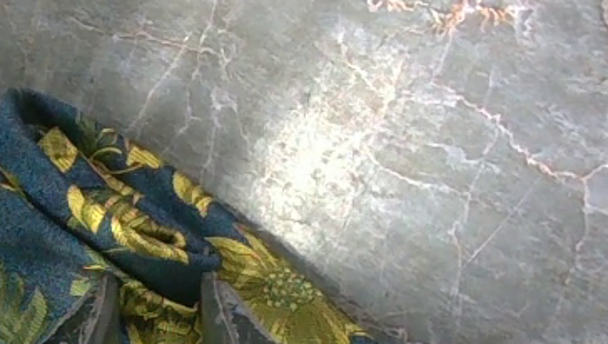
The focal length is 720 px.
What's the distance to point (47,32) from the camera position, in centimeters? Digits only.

18.5

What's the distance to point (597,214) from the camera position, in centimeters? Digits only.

14.5

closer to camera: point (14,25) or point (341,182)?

point (341,182)

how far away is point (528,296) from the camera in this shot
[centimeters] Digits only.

14.8

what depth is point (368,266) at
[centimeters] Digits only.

15.8

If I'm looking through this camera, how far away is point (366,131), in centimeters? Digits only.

15.8

